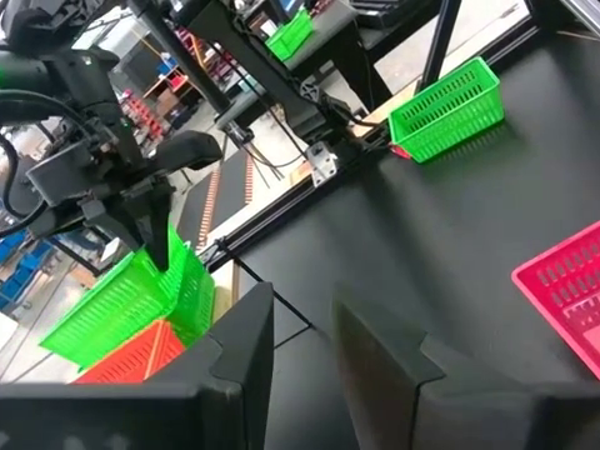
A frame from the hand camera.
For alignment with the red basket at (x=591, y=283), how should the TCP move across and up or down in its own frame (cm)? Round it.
Right 26 cm; down 10 cm.

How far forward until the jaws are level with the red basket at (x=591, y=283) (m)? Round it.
Around 0.20 m.

